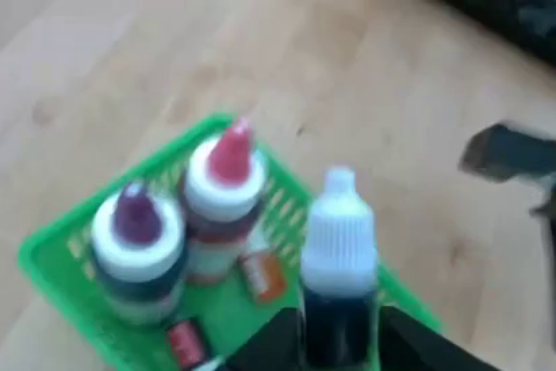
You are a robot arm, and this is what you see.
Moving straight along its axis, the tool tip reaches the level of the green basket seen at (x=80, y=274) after 6.5 cm.
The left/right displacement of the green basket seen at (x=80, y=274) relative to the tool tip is 9.7 cm left.
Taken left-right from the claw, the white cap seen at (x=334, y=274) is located 0.1 cm left.
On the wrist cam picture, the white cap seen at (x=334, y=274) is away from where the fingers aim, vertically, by 1.6 cm up.
